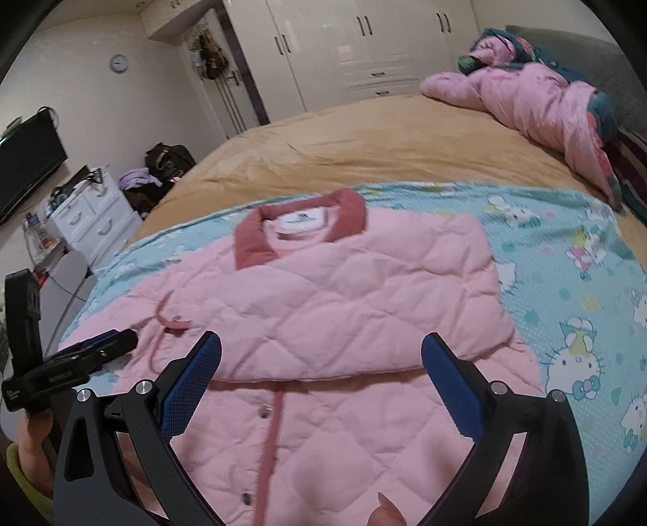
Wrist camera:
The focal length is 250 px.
<question>How far is the tan cover @ (364, 142) from where the picture was taken? In cm, please. Use a full sentence.</question>
<answer>Seen from the camera, the tan cover @ (364, 142) lies at a depth of 72.8 cm.</answer>
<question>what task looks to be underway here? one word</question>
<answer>folding</answer>
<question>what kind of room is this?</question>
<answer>a bedroom</answer>
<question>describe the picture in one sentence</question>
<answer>Two black grippers with blue pads are in front of a pink quilted jacket laid out on a blue Hello Kitty blanket on a bed, with white cupboards, a drawer unit and a wall-mounted TV behind.</answer>
